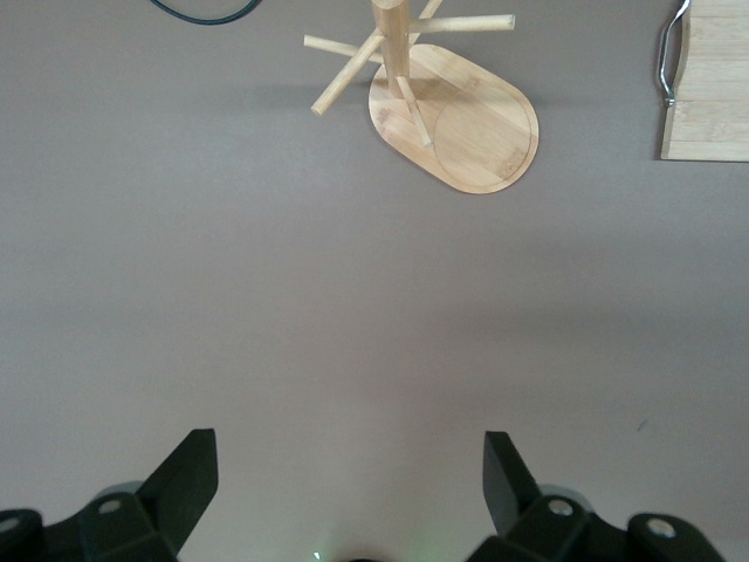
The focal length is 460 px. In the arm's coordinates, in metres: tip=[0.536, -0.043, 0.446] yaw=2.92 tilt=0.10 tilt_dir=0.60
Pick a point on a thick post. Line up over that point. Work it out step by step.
Thick post: at (396, 22)
Going straight down, the gripper lands at: (393, 278)
Gap right in the image ≈ 0.013 m
Gap up in the image ≈ 0.214 m
Image right, in the arm's axes = (cos(yaw), sin(yaw)) = (cos(2.92), sin(2.92)) = (-0.976, 0.220)
Image up, in the arm's axes = (-sin(yaw), cos(yaw)) = (-0.220, -0.976)
Move = gap right · image right + gap up · image up = 0.013 · (-0.976, 0.220) + 0.214 · (-0.220, -0.976) = (-0.060, -0.206) m
Goal = tip + move = (0.536, -0.043) + (-0.060, -0.206) = (0.476, -0.249) m
Distance to move = √((-0.060)² + (-0.206)²) = 0.215 m
Lined up before the move (within 0.02 m)? 0.215 ≥ 0.02, so no
